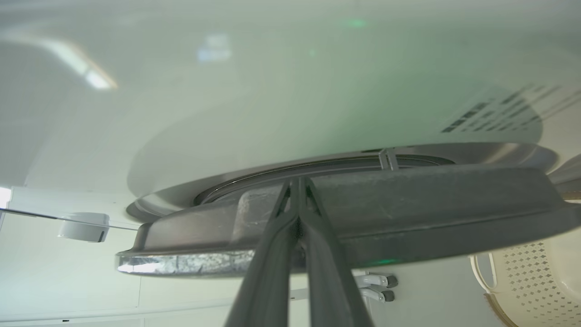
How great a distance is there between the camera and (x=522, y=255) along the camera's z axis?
391 millimetres
